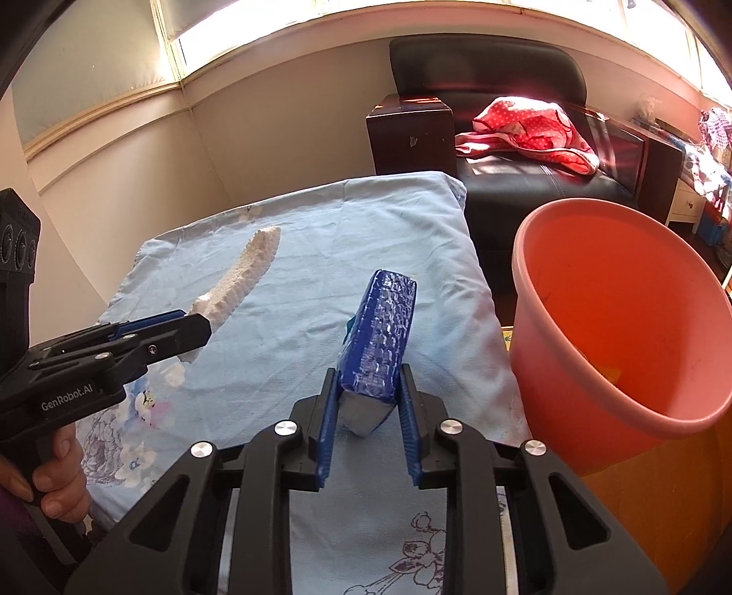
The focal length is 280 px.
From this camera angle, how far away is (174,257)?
37.1 centimetres

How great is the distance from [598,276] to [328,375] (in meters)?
0.29

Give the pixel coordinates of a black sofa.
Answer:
[503, 92]

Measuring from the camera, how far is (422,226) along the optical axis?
26.3cm

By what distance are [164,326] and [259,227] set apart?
0.27m

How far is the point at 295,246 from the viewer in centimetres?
29.9

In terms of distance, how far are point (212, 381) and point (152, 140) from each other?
126.6 centimetres

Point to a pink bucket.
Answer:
(613, 321)

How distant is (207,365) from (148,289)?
0.23m

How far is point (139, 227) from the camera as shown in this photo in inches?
32.06

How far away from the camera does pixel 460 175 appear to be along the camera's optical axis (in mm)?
622

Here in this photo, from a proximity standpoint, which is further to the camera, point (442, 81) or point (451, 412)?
point (442, 81)

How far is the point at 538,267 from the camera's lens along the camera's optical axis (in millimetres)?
222

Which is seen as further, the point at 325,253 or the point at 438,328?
the point at 325,253

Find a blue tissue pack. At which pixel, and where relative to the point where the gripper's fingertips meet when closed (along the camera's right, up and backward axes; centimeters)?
(380, 339), offset (0.5, 2.0, 0.8)

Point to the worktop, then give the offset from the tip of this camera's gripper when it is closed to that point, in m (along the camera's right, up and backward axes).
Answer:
[320,284], offset (-0.042, 0.052, -0.116)

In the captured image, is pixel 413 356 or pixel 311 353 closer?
pixel 413 356

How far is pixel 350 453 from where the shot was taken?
13.5 cm

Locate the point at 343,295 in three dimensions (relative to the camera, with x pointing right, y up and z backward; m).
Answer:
(-0.019, 0.005, -0.229)

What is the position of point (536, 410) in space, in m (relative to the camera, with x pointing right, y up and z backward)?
(0.115, -0.074, -0.157)

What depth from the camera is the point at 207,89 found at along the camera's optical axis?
889 mm
